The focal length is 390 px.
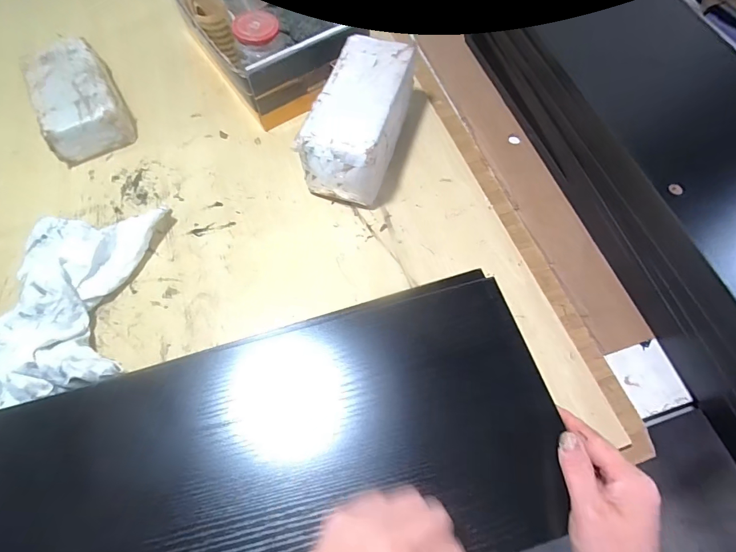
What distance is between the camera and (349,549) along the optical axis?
0.235 meters

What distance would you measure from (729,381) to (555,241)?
0.776 ft

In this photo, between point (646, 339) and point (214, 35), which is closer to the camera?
point (646, 339)

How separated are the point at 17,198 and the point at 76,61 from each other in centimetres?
22.8

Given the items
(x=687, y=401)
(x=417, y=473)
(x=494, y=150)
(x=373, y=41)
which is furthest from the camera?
(x=494, y=150)

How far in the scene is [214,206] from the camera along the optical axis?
560mm

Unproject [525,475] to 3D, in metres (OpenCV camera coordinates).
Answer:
(0.131, 0.166, 0.326)

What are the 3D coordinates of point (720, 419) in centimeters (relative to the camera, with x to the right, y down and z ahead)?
(36.0, 14.7, 40.1)

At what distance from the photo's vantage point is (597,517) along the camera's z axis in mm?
266

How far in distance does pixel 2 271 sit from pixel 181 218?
9.33 inches

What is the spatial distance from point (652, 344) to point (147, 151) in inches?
29.56

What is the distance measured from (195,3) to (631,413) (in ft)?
2.717

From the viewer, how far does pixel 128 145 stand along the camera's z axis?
0.614 meters

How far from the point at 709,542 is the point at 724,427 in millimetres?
1065

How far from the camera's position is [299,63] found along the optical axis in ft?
1.845

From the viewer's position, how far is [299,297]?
499 millimetres

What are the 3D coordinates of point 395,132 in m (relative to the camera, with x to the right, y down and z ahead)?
(0.040, -0.207, 0.567)

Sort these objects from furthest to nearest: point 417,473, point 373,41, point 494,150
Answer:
point 494,150 → point 373,41 → point 417,473

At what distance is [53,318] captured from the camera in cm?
45.0

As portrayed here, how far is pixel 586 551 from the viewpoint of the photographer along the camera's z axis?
0.264m

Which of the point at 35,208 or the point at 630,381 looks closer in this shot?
the point at 630,381

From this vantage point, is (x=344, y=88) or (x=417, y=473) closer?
(x=417, y=473)

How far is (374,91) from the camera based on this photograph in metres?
0.506
